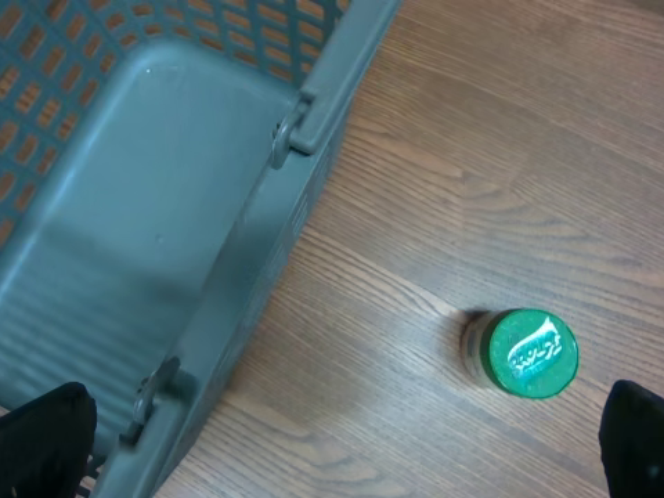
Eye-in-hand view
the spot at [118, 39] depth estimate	42.8 cm
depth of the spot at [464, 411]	39.9 cm
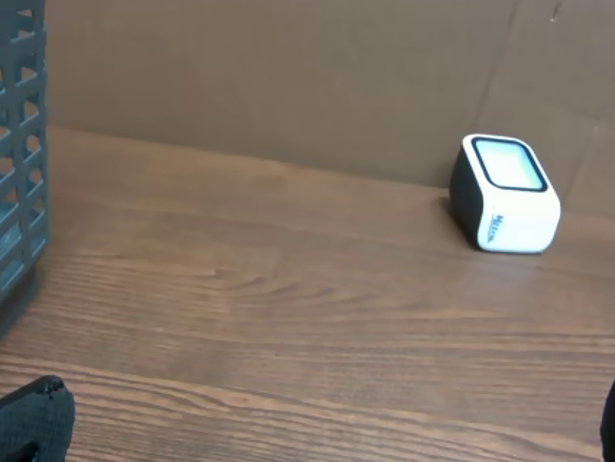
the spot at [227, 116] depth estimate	61.0 cm
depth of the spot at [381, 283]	42.0 cm
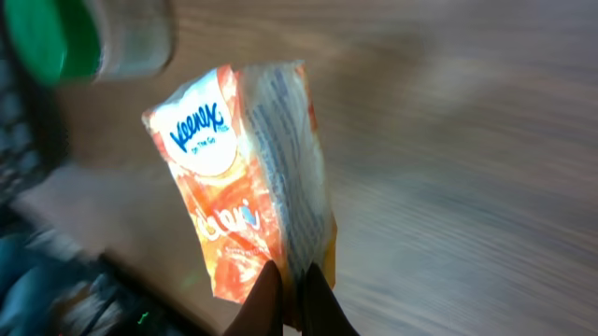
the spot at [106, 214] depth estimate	43.4 cm
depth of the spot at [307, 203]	9.0 cm
